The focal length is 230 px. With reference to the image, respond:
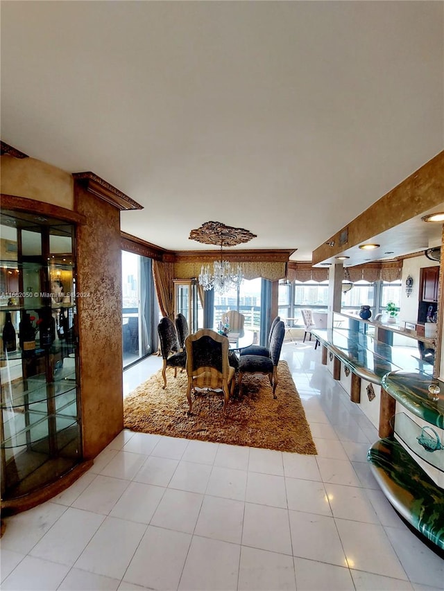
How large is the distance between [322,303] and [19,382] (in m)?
7.82

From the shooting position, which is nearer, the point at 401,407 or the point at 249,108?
the point at 249,108

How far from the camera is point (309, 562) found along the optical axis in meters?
1.36

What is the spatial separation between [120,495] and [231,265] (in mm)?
4681

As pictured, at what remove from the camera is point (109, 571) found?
1.30m

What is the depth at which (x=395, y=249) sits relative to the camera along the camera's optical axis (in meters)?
2.95

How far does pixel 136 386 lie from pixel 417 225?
13.4 feet

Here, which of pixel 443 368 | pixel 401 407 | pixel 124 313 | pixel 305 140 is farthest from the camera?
pixel 124 313

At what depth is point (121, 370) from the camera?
2.49m

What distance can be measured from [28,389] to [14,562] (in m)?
1.03

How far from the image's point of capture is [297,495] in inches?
71.2

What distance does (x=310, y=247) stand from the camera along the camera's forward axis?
499 cm

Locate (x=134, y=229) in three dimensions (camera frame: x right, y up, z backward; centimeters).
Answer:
(-143, 107, -372)

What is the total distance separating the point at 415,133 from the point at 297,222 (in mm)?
1870

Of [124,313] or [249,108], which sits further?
[124,313]

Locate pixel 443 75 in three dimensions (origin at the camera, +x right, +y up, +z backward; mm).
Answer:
(889, 883, -919)

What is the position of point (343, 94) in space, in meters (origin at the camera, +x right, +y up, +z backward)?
(0.54, 0.90, -1.02)

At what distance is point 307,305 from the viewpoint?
25.7 feet

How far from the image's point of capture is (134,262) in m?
4.98

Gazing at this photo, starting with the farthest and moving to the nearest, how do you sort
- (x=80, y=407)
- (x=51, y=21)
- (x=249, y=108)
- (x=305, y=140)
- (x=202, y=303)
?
(x=202, y=303) > (x=80, y=407) > (x=305, y=140) > (x=249, y=108) > (x=51, y=21)

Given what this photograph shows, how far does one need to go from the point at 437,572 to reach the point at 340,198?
8.84 feet

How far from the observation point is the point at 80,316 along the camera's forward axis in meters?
1.95

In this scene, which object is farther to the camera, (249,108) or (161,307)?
(161,307)
